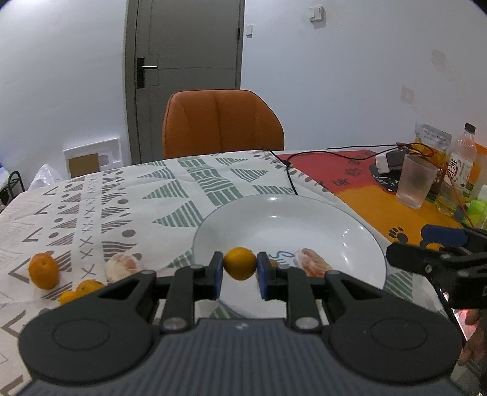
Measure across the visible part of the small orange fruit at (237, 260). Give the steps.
Actual span ≈ 2.0 cm
Endpoints: (228, 251), (252, 274)
Span in pixels = √((252 - 228)² + (274 - 251)²) = 33 px
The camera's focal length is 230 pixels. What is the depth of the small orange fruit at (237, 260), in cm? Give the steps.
Distance from the camera = focal length × actual span / span in pixels = 230 × 2.0 / 33 = 13.9 cm
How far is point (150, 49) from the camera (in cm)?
122.1
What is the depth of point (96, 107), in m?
1.249
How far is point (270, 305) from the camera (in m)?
0.196
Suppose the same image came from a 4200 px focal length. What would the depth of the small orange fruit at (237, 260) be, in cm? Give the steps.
Distance from the camera = focal length × actual span / span in pixels = 4200 × 2.0 / 33 = 254.5 cm
